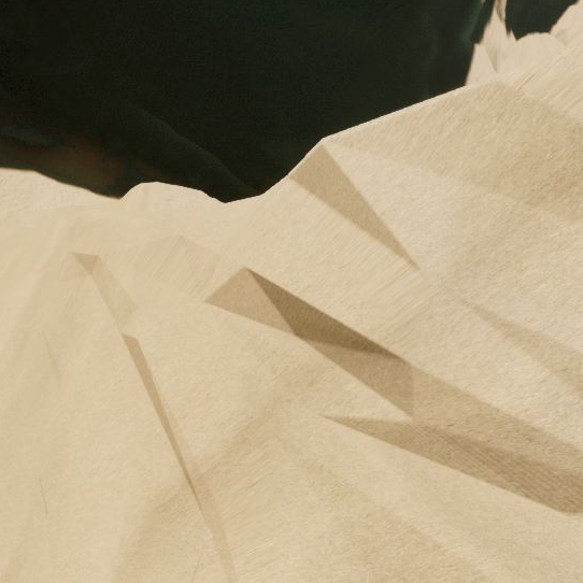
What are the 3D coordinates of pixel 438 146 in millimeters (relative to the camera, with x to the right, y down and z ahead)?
(757, -750, 1845)

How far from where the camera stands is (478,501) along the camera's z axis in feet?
5.06

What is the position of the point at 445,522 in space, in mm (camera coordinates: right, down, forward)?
(642, 967, 1464)

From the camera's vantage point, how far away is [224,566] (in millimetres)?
2280

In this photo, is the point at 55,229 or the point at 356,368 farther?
the point at 55,229

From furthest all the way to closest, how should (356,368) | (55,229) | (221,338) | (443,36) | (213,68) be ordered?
(443,36), (213,68), (55,229), (221,338), (356,368)

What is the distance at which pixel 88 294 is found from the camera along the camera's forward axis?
4.58 meters

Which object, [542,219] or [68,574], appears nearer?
[542,219]

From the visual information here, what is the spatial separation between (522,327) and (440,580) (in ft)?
3.53

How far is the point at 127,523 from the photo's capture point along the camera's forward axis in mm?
3001

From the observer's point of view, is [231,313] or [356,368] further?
[231,313]

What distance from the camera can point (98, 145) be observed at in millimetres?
28569

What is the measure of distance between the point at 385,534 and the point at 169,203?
16.7 m

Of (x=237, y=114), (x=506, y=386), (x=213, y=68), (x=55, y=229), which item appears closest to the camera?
(x=506, y=386)

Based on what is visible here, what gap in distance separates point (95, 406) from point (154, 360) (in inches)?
53.0

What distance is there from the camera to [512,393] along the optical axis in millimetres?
1478

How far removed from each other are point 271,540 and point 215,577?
0.72 m

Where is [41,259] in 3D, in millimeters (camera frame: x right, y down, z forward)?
(-4832, -609, 6389)

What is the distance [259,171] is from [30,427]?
97.7ft

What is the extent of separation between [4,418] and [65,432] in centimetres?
153

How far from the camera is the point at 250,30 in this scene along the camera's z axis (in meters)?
26.2

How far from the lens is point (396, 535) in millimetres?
1565

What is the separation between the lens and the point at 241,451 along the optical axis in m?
2.45
